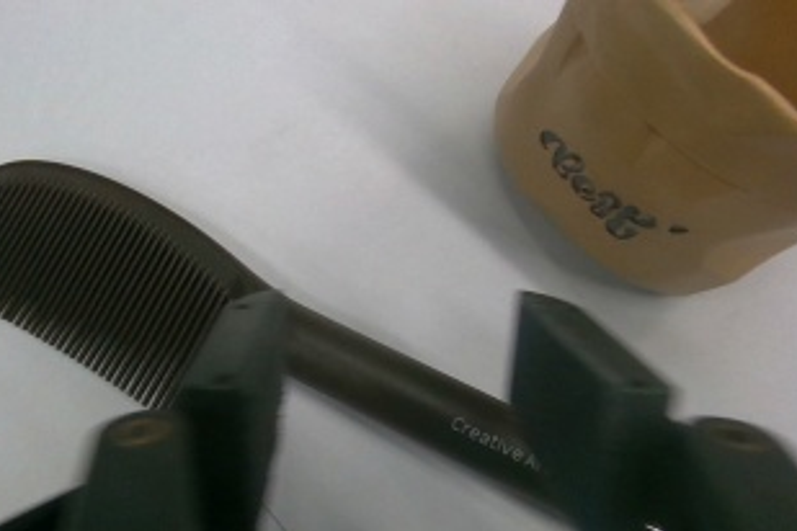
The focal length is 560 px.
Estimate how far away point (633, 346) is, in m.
0.155
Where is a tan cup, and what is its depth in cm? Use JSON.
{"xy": [695, 114], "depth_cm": 9.6}
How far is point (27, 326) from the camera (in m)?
0.164
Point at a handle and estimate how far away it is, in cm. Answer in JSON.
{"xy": [455, 418], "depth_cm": 13.6}
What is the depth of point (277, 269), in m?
0.166
